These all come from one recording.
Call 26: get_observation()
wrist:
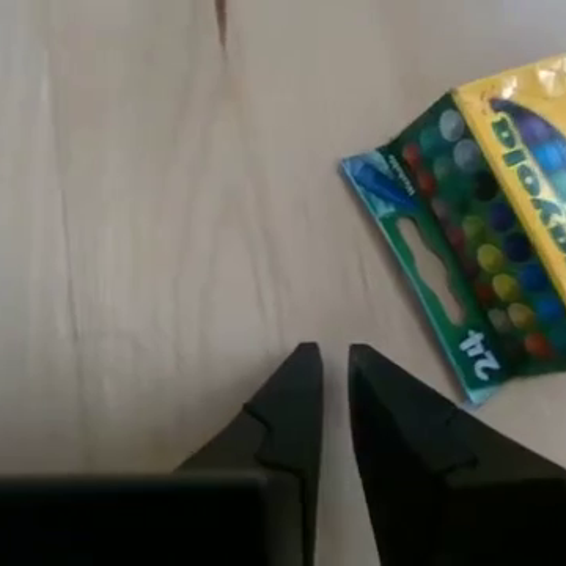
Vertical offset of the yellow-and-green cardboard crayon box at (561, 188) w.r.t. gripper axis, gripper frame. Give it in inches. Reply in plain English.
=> Offset is 1.3 in up.
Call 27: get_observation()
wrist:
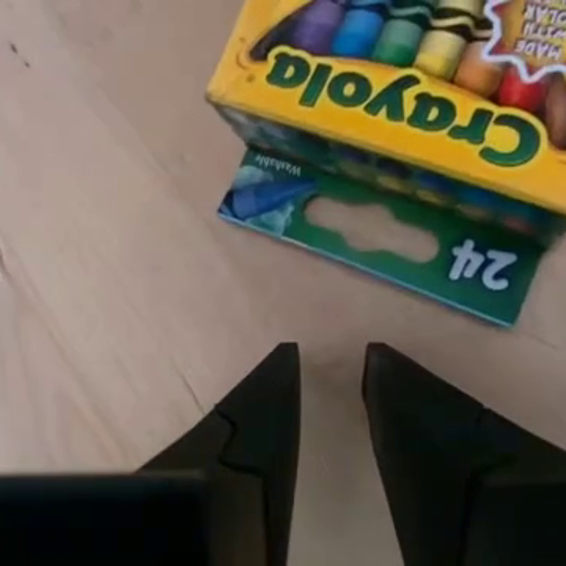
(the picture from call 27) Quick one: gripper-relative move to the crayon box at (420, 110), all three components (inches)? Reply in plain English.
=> 0.3 in to the right, 2.1 in up and 0.6 in back to get there.
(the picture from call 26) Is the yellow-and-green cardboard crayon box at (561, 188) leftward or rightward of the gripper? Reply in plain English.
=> Pretty sure it's right.
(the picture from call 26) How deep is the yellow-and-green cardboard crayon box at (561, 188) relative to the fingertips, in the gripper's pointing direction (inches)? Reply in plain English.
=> Close to 0.9 in.
